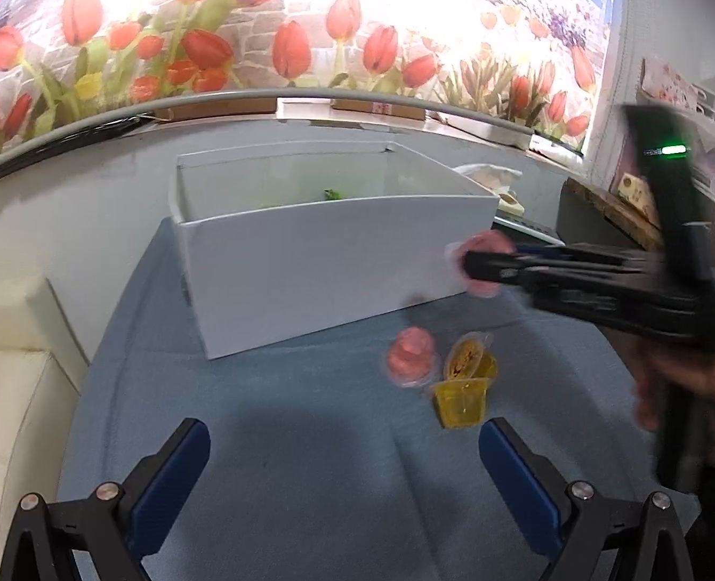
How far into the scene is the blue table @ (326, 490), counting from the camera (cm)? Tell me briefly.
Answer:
About 17.3 cm.
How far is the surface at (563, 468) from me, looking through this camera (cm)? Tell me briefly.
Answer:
Maybe 19.4 cm.
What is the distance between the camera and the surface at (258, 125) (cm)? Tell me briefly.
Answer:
About 48.3 cm from the camera.
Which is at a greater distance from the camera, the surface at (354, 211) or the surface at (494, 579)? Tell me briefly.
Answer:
Farther: the surface at (354, 211)
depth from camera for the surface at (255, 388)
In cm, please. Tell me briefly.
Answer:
The surface at (255, 388) sits about 22.7 cm away.
